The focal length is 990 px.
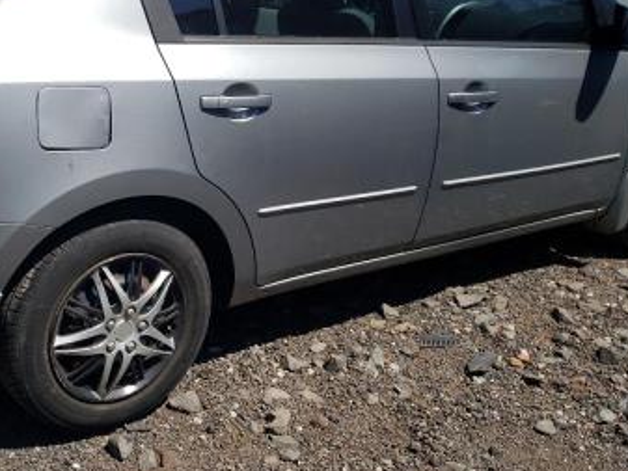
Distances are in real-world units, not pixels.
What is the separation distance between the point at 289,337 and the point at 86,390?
1088 mm

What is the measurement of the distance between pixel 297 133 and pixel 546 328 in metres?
1.60

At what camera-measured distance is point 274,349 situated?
153 inches

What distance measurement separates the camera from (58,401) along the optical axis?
9.88 ft

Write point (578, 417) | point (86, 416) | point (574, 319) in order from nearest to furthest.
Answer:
point (86, 416)
point (578, 417)
point (574, 319)

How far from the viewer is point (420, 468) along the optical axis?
3.26 meters

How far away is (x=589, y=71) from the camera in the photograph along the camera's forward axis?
14.0 ft

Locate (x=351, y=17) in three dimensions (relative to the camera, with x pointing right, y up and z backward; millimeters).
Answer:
(133, 776, -3518)

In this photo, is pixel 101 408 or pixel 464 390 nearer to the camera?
pixel 101 408

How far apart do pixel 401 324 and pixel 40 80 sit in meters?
2.02

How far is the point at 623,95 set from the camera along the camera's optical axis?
4.44m

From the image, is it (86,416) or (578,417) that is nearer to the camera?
(86,416)

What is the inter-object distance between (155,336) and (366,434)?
31.2 inches

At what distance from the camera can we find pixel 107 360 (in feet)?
10.1

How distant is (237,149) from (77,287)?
0.67 meters

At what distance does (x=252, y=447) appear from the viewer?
3.27 m

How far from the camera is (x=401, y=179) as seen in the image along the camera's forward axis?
369 cm

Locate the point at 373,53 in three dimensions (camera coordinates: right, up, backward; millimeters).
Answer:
(211, 649, -3528)

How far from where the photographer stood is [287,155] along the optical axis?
3.29 m

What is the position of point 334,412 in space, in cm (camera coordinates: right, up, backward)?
(7, -61, -352)

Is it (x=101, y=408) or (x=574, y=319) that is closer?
(x=101, y=408)

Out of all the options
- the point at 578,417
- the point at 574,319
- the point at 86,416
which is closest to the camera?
the point at 86,416

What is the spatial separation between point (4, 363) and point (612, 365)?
7.76 feet
